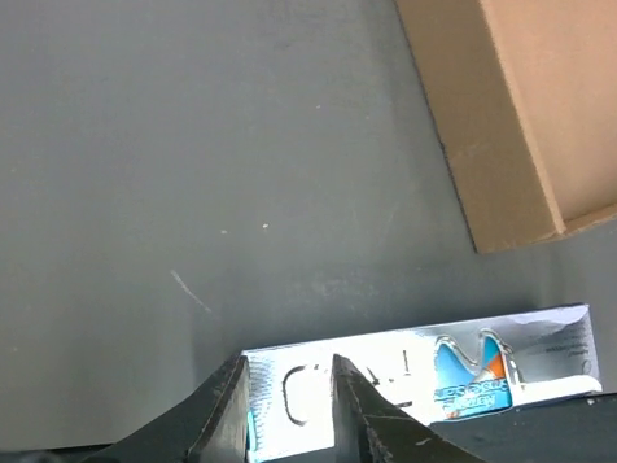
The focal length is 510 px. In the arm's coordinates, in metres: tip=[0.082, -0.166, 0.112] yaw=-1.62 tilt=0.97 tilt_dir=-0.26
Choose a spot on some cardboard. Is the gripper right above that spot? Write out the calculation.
Cardboard: at (560, 92)
Where the gripper would land: (228, 356)
Error right in the picture ≈ 0.202 m
Error up in the picture ≈ 0.158 m
Picture right, in the arm's axes = (cos(yaw), sin(yaw)) = (cos(-1.62), sin(-1.62)) = (-0.049, -0.999)
Picture up, in the arm's axes = (-sin(yaw), cos(yaw)) = (0.999, -0.049)
Move = error right * picture right + error up * picture up = 0.202 * (-0.049, -0.999) + 0.158 * (0.999, -0.049) = (0.148, -0.210) m
New position = tip + move = (0.082, -0.166) + (0.148, -0.210) = (0.230, -0.376) m
Distance to move = sqrt(0.148^2 + (-0.210)^2) = 0.257 m
Lined up (within 0.02 m)? 0.257 >= 0.02, so no
